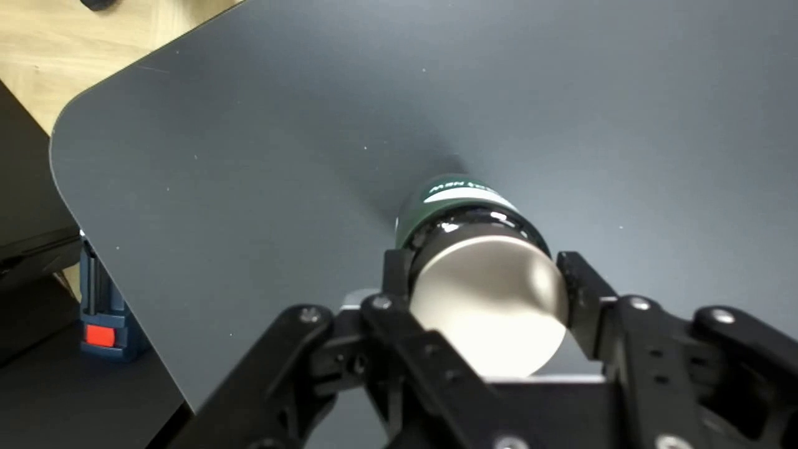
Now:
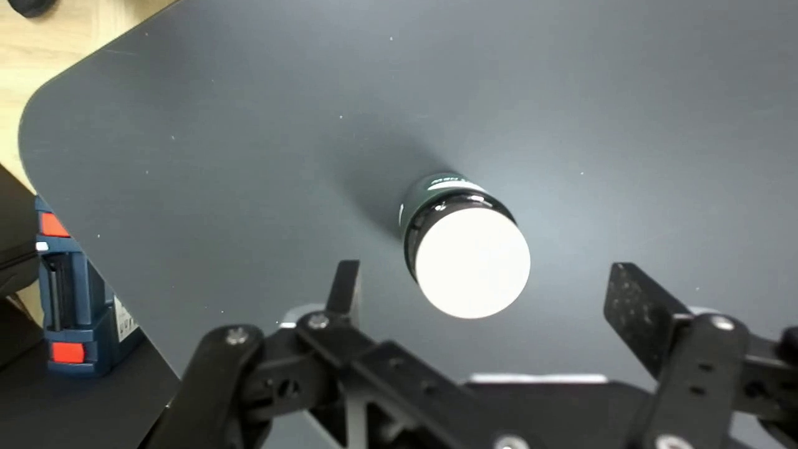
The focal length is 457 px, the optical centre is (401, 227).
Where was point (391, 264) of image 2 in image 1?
hidden
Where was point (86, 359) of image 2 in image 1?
[116, 344]
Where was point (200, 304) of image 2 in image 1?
[209, 326]
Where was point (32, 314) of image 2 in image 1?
[74, 293]
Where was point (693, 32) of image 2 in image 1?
[765, 84]
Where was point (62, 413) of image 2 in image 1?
[89, 394]
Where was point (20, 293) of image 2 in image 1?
[65, 271]
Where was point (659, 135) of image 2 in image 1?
[715, 194]
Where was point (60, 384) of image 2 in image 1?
[91, 365]
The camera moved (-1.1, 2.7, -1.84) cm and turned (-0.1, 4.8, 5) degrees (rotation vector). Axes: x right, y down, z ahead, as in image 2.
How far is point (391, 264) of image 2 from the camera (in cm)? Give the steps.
Same point in image 1: hidden, so can't triangulate
Estimated depth ≈ 33.6 cm
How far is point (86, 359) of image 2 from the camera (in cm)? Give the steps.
Same point in image 1: (116, 344)
Lens distortion: small
Without the rotation = (116, 344) rotated by (0.1, -4.8, -5) degrees = (72, 377)
Disparity in y = 377 − 359 = 18 px
Pixels from centre = 377 − 227 = 150 px
Depth = (focal length × move down − pixels from centre × move ahead) / disparity = (457 × 2.7 − 150 × (-1.84)) / 18 = (1233.9 − (-276)) / 18 = 1509.9 / 18 = 83.9 cm
